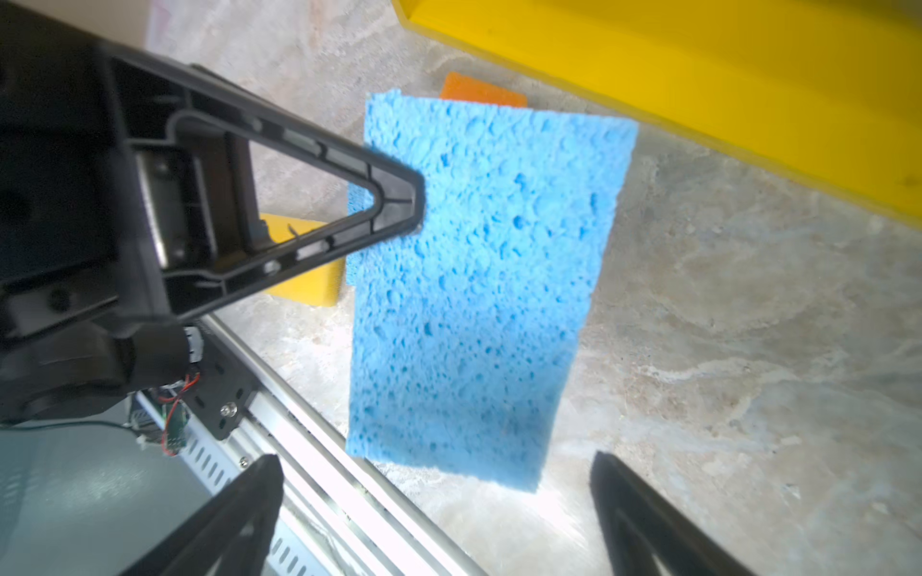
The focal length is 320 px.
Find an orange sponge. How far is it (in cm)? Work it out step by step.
Pixel: (466, 89)
Edge pixels: (443, 85), (517, 92)
Size in pixels = √((517 − 443)² + (92 − 85)²) = 74 px
True size ≈ 5.9 cm
Depth = focal length × true size / size in pixels = 320 × 5.9 / 74 = 25.5 cm
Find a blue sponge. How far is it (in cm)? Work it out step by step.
Pixel: (472, 293)
Edge pixels: (460, 472), (503, 107)
Size in pixels = √((503 − 460)² + (472 − 107)²) = 368 px
True size ≈ 11.1 cm
Depth = focal length × true size / size in pixels = 320 × 11.1 / 368 = 9.7 cm
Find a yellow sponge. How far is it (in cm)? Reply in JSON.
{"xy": [318, 294], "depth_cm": 28.6}
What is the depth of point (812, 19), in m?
0.213
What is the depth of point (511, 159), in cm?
9.2
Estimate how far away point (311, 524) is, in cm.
29.7
